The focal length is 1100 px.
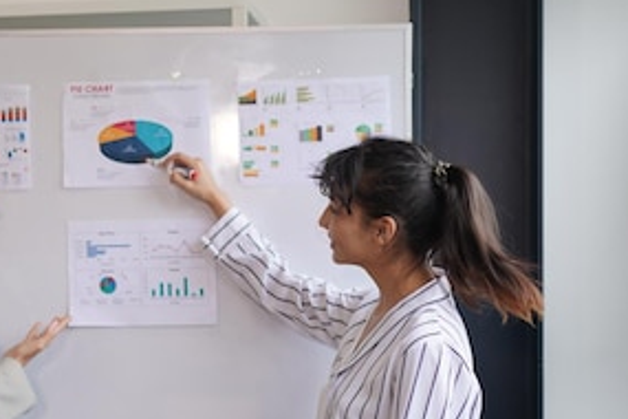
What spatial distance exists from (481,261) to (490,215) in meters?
0.09

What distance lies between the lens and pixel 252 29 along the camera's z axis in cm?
242

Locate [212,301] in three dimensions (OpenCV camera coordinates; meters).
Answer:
(-0.22, 0.20, 2.43)

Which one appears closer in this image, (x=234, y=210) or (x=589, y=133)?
(x=234, y=210)

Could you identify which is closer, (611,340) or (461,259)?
(461,259)

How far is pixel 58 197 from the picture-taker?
2.43m

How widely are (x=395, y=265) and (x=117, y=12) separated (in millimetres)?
1041

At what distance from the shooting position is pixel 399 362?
1.79 meters

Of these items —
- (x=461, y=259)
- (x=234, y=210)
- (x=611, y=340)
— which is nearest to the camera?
(x=461, y=259)

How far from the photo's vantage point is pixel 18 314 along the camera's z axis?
243cm

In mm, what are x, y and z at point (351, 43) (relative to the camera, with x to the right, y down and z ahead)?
(80, -364, 2429)

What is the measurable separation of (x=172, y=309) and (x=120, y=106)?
0.47 m

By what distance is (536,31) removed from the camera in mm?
2935

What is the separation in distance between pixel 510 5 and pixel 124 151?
114cm

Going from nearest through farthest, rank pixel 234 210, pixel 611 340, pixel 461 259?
pixel 461 259 → pixel 234 210 → pixel 611 340

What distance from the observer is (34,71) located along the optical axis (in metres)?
2.43

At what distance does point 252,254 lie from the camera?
93.5 inches

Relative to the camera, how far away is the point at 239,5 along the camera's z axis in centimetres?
254

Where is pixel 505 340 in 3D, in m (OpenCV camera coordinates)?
(0.49, 0.34, 2.96)

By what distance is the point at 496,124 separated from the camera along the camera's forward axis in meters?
2.96

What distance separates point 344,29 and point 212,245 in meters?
0.55

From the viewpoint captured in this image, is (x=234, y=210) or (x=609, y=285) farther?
(x=609, y=285)

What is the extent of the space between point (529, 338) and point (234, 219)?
96 centimetres
